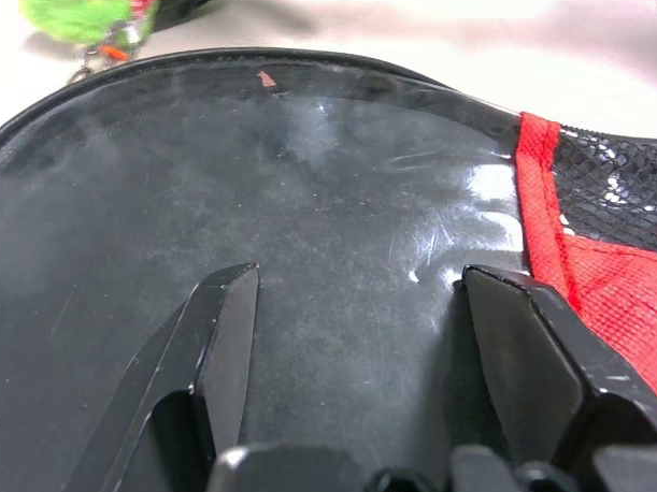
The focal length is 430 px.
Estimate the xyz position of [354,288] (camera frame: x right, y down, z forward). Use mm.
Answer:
(7, 11, 112)

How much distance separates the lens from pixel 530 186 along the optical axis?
12.7 centimetres

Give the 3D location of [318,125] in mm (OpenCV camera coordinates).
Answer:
(-3, -43, 150)

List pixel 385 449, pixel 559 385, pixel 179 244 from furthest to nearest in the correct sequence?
pixel 179 244
pixel 385 449
pixel 559 385

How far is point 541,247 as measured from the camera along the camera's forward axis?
0.378 feet

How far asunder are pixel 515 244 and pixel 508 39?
0.131 meters

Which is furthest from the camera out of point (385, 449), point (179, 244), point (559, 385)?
point (179, 244)

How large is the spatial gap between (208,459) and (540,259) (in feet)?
0.308

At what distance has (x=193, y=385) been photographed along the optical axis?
2.38 inches

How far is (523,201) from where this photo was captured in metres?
0.125

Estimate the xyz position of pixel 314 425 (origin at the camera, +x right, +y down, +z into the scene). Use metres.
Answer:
(-0.003, 0.039, 0.092)

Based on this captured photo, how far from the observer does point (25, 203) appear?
5.03 inches

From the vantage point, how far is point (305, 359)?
0.329 ft

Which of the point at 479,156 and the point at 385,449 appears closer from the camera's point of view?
the point at 385,449

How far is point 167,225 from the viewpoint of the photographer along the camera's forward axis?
0.124 metres

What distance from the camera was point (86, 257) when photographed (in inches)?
4.59

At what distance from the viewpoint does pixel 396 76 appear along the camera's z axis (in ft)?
0.510

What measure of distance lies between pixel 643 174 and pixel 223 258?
0.125 meters

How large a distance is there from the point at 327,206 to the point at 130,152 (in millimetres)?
71

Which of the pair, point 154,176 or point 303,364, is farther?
point 154,176

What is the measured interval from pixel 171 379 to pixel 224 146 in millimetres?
100

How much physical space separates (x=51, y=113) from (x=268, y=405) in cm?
12.8
